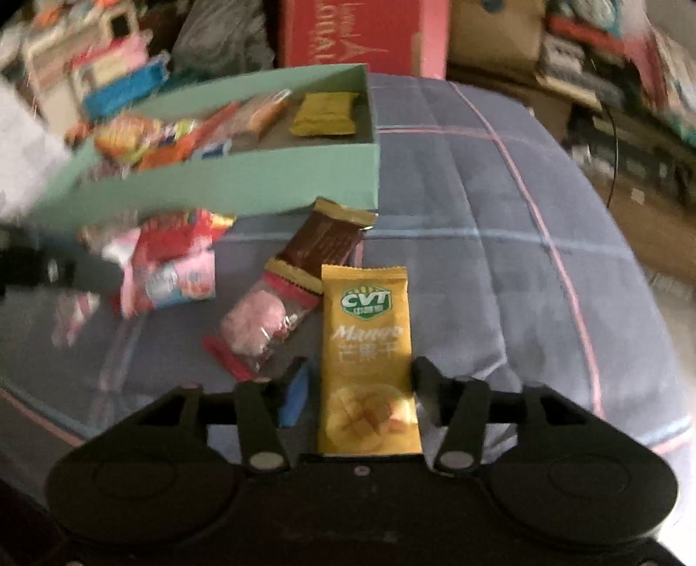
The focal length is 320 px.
the spot at pixel x=147, y=73 depth (from camera): 68.8 centimetres
est. distance the spot at pixel x=120, y=321 to the spot at pixel x=314, y=11: 63.9 centimetres
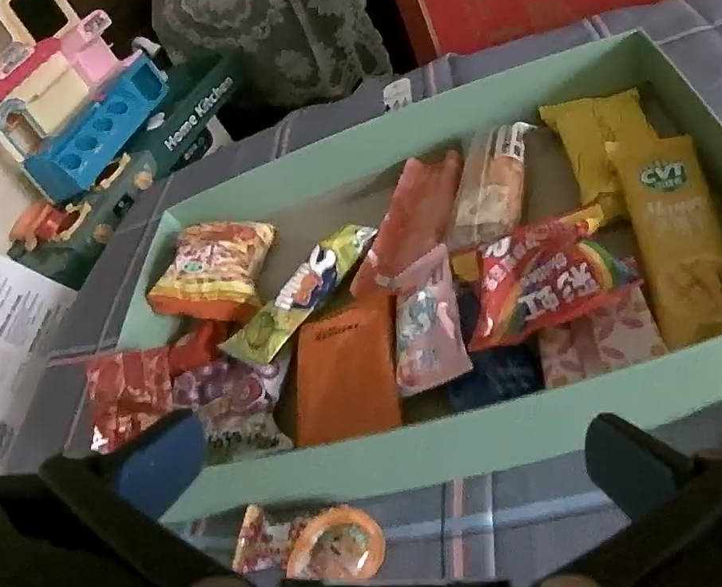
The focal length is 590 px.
the spot at pixel x=285, y=72 depth (from camera): 106.2 centimetres
est. distance the spot at pixel x=484, y=83 to the spot at pixel x=285, y=72: 78.0 centimetres
